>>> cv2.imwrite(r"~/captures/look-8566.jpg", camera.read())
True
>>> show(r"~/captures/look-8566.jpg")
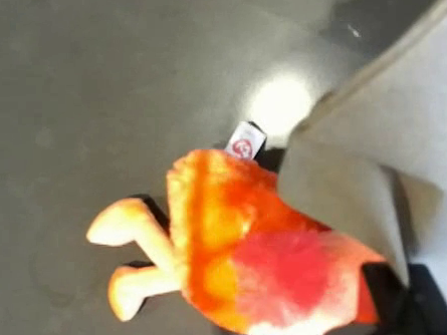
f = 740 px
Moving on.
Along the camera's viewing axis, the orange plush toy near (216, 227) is 33.6 cm out.
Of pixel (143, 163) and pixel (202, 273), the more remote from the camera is pixel (143, 163).
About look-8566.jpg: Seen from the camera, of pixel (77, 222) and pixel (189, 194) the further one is pixel (77, 222).
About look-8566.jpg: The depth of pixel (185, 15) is 42.0 cm.
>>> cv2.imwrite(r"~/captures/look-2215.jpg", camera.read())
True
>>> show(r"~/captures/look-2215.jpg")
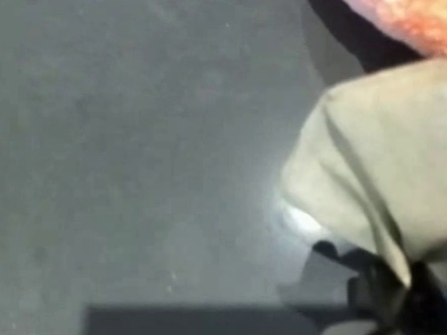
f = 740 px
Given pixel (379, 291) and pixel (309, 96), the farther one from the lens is pixel (309, 96).
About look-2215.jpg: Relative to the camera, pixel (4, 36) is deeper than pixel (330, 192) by 8.3 cm.
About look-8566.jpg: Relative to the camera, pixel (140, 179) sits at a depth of 43.7 cm.
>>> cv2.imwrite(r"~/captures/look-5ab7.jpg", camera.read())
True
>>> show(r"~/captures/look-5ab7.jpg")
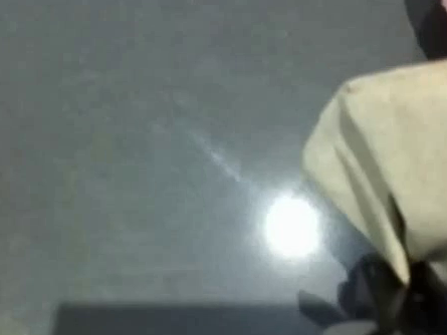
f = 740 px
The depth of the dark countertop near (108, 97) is 24.8 cm.
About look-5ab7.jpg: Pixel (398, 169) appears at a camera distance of 14.8 cm.
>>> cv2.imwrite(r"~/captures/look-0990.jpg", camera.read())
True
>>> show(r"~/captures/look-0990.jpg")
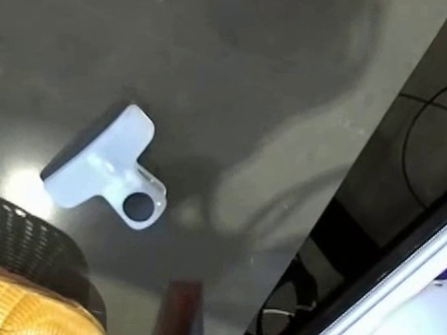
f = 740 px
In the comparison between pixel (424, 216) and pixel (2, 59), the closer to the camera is pixel (2, 59).
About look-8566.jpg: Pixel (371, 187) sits 15.4 cm from the camera.
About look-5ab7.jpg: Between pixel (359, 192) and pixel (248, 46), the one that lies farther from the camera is pixel (248, 46).
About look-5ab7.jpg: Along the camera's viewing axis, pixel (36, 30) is 26.3 cm out.
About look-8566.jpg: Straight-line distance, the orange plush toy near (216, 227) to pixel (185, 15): 14.1 cm.
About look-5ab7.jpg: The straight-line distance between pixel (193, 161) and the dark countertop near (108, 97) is 3.7 cm.
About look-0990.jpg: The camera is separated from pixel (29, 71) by 48.7 cm.
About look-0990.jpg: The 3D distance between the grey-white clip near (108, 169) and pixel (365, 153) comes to 134.2 cm.
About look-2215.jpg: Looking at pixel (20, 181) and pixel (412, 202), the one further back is pixel (20, 181).
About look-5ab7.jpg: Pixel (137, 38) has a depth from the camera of 25.7 cm.
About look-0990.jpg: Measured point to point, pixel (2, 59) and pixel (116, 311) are 22.6 cm apart.
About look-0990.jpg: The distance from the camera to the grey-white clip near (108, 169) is 51.6 cm.
